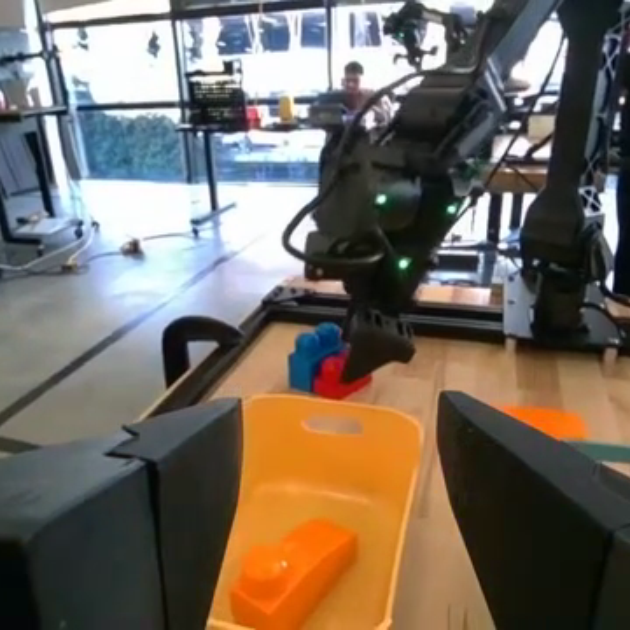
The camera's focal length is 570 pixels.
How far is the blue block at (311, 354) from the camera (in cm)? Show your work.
True span: about 7.9 cm
Endpoints: (289, 385), (333, 326)
Span in pixels = sqrt((333 - 289)^2 + (385 - 326)^2) = 74 px
Distance = focal length * true span / span in pixels = 570 * 7.9 / 74 = 60.9 cm
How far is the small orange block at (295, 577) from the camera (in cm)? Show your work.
True span: about 5.2 cm
Endpoints: (256, 546), (321, 599)
Span in pixels = sqrt((321 - 256)^2 + (599 - 546)^2) = 84 px
Distance = focal length * true span / span in pixels = 570 * 5.2 / 84 = 35.3 cm
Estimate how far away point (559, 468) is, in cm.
7.2
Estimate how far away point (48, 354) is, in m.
2.600
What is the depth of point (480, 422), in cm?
8.8
